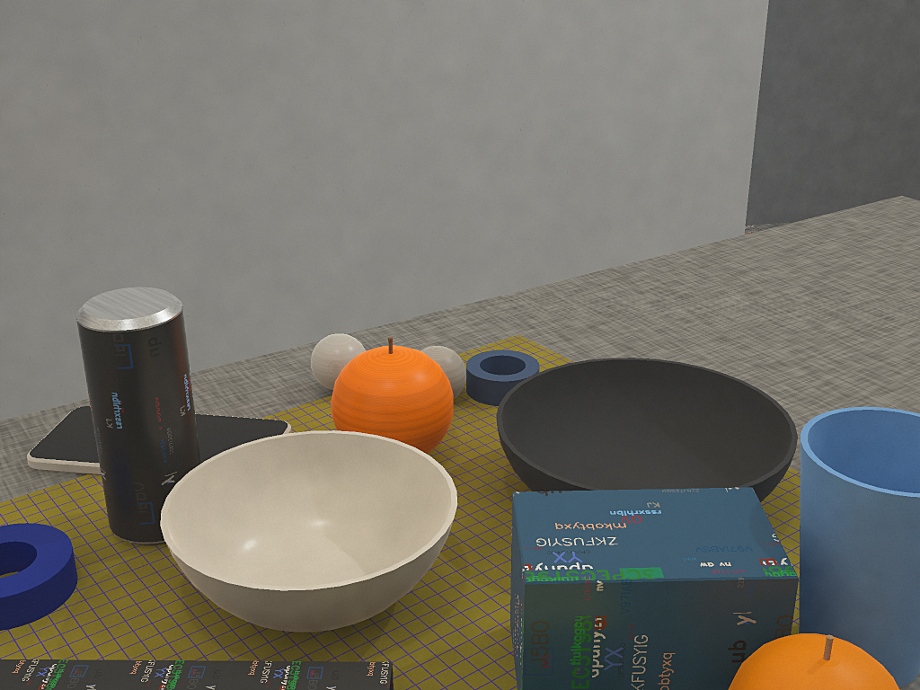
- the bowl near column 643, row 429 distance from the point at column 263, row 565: 25 cm
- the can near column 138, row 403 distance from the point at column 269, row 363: 26 cm
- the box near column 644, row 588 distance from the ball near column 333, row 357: 36 cm
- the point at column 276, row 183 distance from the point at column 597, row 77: 39 cm
